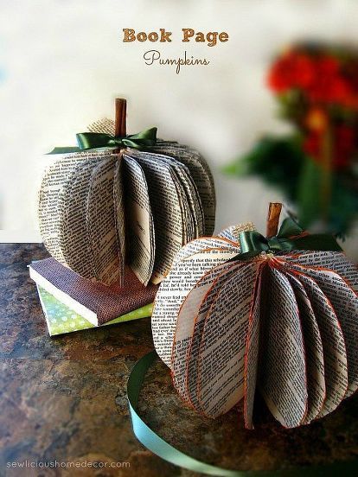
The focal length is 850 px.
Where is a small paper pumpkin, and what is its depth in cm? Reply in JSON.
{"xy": [124, 201], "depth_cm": 76.8}
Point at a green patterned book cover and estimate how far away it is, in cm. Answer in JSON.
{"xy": [75, 320], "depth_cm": 74.8}
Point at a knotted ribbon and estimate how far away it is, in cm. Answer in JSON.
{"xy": [110, 142], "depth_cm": 75.8}
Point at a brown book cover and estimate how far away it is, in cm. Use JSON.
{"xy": [92, 291], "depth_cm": 77.3}
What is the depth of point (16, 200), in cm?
84.5
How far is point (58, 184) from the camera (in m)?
0.739
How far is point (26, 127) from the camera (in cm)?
80.4
